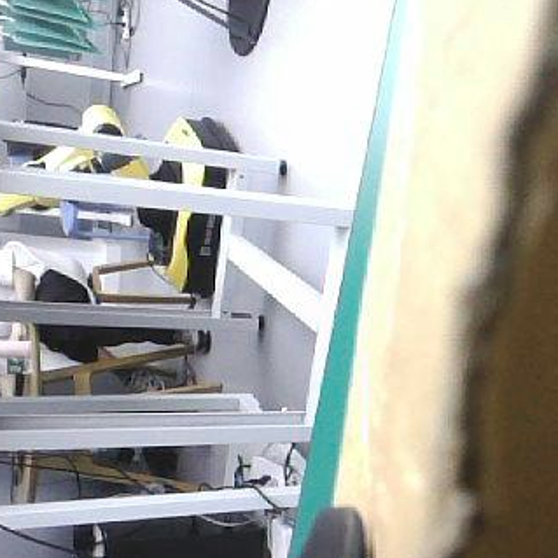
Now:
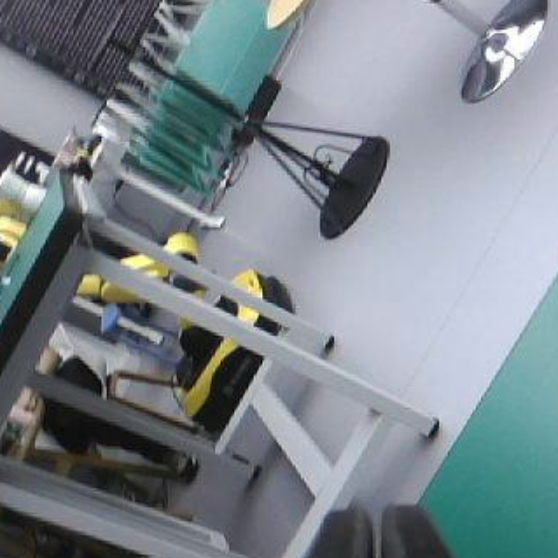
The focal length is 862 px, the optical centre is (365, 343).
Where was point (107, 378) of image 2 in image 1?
[88, 279]
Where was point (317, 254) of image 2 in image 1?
[239, 75]
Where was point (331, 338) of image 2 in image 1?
[282, 163]
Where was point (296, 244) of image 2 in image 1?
[215, 72]
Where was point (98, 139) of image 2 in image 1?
out of view
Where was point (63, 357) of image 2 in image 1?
[36, 274]
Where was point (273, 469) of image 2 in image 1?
[274, 314]
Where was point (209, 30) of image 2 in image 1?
out of view
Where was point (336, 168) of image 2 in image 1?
out of view
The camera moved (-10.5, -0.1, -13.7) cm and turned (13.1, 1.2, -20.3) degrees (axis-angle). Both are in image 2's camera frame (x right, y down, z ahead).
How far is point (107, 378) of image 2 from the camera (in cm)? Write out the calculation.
Match in image 1: (88, 279)
Lens distortion: small
Corrected for the turn = (88, 279) rotated by (-13.1, -1.2, 20.3) degrees = (74, 377)
Shift in x = 74 - 107 = -33 px
Pixels from centre = 74 - 365 = -291 px
Depth = (focal length * move right - pixels from centre * move ahead) / shift = (862 * (-10.5) - (-291) * (-13.7)) / (-33) = (-9051 - 3986.7) / (-33) = -13037.7 / (-33) = 395.1 cm
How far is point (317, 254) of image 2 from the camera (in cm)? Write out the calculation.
Match in image 1: (239, 75)
Lens distortion: small
Corrected for the turn = (239, 75) rotated by (-13.1, -1.2, 20.3) degrees = (290, 247)
Shift in x = 290 - 317 = -27 px
Pixels from centre = 290 - 365 = -75 px
Depth = (focal length * move right - pixels from centre * move ahead) / shift = (862 * (-10.5) - (-75) * (-13.7)) / (-27) = (-9051 - 1027.5) / (-27) = -10078.5 / (-27) = 373.3 cm
